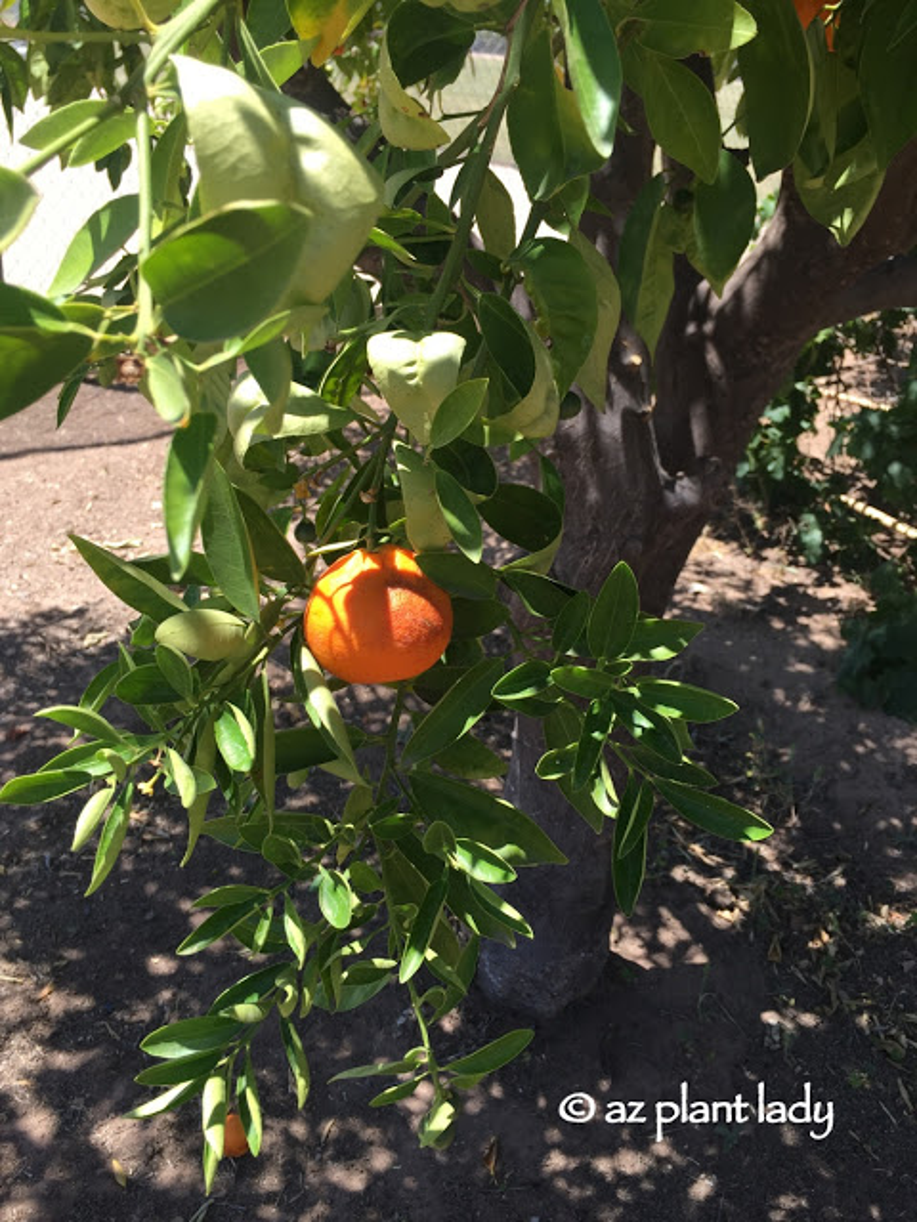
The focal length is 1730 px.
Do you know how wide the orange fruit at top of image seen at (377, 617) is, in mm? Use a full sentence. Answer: The true width of the orange fruit at top of image seen at (377, 617) is 64mm.
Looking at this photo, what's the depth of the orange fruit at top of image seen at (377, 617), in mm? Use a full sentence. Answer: The distance from the camera to the orange fruit at top of image seen at (377, 617) is 734mm.
